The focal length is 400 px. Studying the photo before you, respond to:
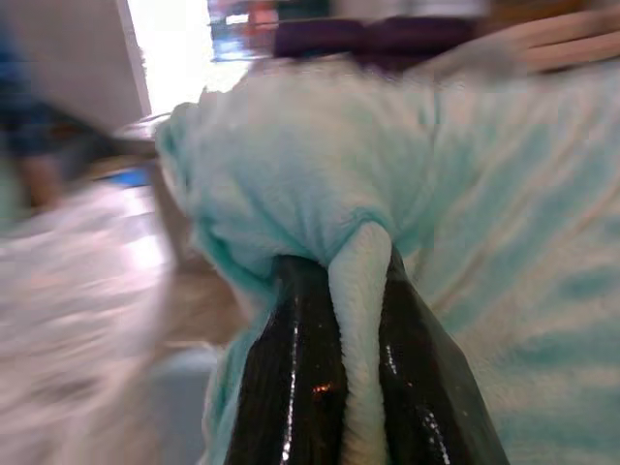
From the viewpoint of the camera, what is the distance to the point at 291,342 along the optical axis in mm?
62

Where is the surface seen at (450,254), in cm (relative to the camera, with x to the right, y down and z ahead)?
(3.9, 0.6, 11.0)

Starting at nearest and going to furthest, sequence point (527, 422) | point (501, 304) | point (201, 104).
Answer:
point (527, 422), point (501, 304), point (201, 104)

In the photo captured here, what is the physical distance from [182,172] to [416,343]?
8.3 centimetres

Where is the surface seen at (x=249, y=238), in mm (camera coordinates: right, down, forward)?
(-15, 1, 95)

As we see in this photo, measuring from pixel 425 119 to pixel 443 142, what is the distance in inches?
0.47

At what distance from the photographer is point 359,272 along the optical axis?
0.069 m

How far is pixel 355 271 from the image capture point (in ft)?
0.228

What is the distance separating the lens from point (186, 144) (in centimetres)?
11.6

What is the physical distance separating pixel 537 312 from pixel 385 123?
0.214 feet

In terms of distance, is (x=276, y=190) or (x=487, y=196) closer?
(x=276, y=190)

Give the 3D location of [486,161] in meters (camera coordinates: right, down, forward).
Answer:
(0.058, -0.024, 0.132)

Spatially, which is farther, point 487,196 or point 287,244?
point 487,196

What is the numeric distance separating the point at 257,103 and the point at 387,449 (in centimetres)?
8.7

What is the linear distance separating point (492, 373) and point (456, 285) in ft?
0.081

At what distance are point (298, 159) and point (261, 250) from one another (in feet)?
0.075

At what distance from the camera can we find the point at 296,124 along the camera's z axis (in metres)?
0.096

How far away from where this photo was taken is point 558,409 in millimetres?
81

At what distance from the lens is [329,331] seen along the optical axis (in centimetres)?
6.3

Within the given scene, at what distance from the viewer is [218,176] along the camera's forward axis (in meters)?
0.099

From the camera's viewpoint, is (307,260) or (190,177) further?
(190,177)

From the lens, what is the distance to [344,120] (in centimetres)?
10.6

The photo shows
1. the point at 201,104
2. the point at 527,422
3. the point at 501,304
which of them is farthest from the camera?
the point at 201,104
